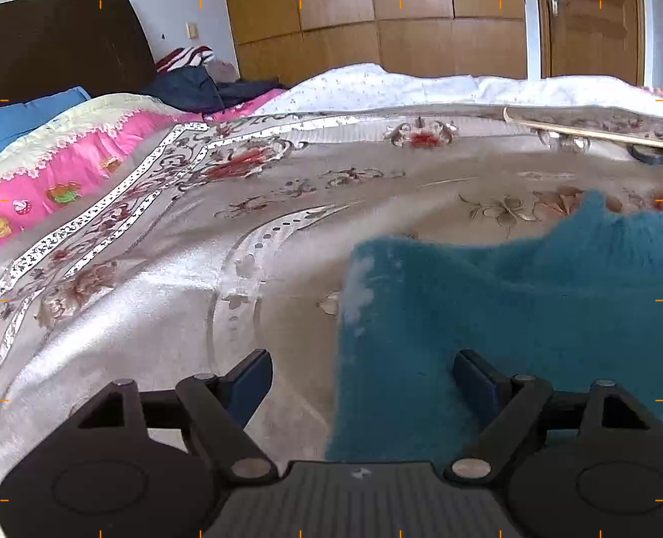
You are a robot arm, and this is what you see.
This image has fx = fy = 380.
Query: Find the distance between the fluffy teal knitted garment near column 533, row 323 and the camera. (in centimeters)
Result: I'd say 16.4 cm.
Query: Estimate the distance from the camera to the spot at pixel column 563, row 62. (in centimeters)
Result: Maybe 199.0 cm.
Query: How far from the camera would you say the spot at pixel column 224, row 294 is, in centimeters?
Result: It's roughly 24.3 cm from the lens.
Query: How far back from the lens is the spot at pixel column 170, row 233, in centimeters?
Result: It's about 35.0 cm away.
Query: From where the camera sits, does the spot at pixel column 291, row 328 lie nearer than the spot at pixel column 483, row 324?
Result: No
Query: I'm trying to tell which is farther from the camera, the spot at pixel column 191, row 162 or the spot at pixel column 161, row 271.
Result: The spot at pixel column 191, row 162, I'd say.
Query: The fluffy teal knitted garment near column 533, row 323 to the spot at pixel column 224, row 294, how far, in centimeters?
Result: About 18.9 cm, straight-line.
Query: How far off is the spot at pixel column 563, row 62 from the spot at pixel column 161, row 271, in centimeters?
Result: Close to 288.8 cm.
